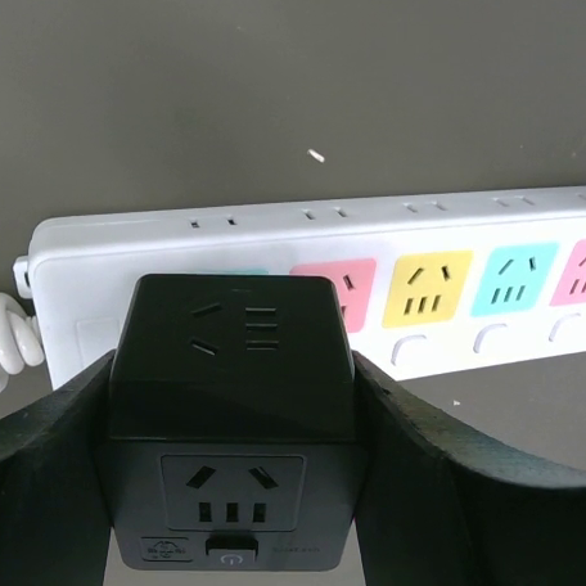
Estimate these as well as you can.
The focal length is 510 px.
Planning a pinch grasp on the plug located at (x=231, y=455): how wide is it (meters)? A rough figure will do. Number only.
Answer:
0.05
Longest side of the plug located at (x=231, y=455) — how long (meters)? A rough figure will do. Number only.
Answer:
0.08
